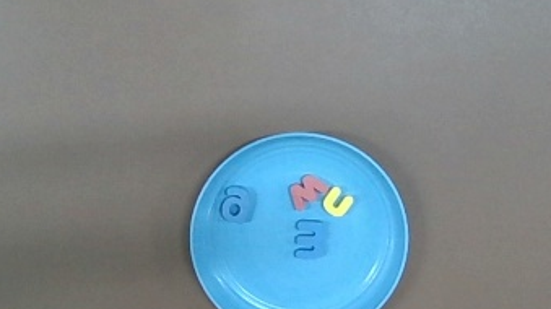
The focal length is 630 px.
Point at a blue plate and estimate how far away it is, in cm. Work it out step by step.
Location: (361, 282)
Opposite edges: (189, 238), (408, 238)
Apparent span = 408 - 189 = 219 px
True span: about 19.9 cm
Distance = focal length * true span / apparent span = 630 * 19.9 / 219 = 57.2 cm
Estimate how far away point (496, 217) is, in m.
0.590
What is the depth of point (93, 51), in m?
0.564
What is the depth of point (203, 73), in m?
0.567
